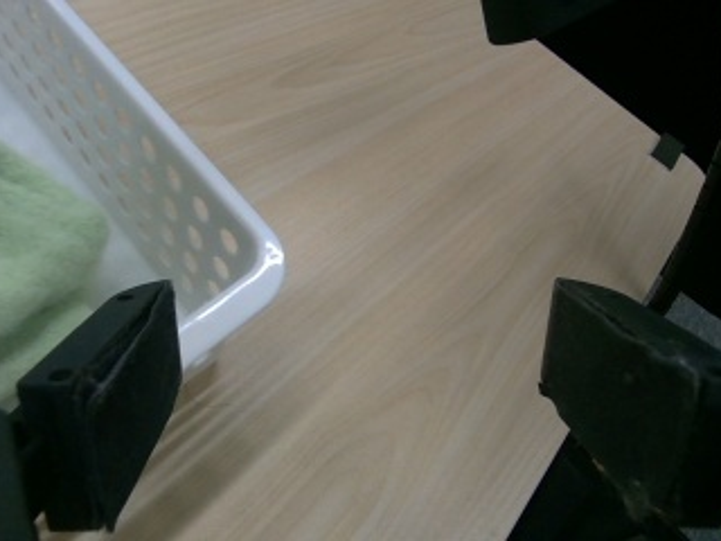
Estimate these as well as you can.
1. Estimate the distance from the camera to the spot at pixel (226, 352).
about 8.0 inches
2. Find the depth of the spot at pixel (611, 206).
about 14.1 inches
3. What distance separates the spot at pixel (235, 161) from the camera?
about 10.3 inches
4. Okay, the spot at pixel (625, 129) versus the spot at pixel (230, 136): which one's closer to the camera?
the spot at pixel (230, 136)
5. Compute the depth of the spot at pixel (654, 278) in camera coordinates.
about 13.0 inches
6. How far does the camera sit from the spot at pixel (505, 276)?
about 11.3 inches
